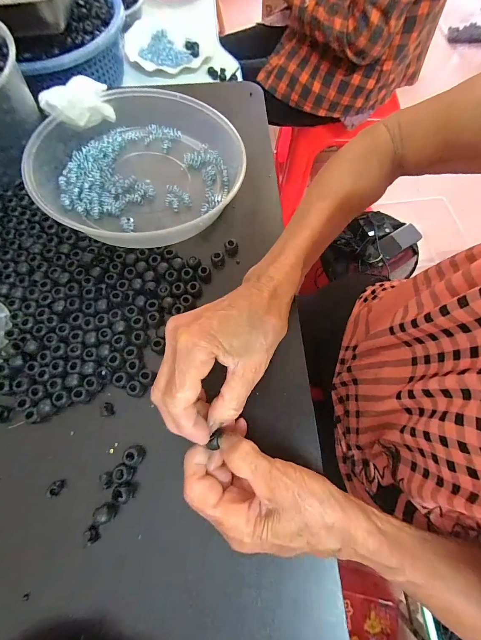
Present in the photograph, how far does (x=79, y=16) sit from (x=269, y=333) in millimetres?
654

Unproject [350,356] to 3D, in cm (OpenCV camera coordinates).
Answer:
(14.5, 4.6, 38.6)

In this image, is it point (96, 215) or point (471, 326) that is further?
point (96, 215)

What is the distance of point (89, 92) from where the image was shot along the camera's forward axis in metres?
0.383

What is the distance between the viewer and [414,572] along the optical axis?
212 mm

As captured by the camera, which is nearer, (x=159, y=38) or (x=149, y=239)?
(x=149, y=239)

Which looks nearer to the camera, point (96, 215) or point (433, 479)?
point (433, 479)

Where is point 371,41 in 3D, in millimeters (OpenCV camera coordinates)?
(263, -560, 555)

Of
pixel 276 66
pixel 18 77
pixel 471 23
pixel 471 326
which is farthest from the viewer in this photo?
pixel 471 23

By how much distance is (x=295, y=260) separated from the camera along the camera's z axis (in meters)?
0.228

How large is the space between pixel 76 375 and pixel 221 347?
0.554 ft

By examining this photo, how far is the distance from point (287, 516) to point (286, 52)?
3.006 ft

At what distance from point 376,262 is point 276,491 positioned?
68.0 cm

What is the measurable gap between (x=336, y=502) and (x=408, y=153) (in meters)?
0.291

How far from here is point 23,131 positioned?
0.349 m

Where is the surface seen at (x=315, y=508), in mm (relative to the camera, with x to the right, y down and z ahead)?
(49, 120, 194)

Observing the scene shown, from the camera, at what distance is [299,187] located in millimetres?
981

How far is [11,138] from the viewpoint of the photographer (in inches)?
13.15

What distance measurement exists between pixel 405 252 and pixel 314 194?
0.681 metres

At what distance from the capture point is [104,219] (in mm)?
334

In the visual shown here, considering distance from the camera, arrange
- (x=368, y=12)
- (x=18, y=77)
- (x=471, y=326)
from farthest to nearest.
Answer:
1. (x=368, y=12)
2. (x=18, y=77)
3. (x=471, y=326)

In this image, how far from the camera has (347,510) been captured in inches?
7.91

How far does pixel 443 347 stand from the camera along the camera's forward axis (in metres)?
0.242
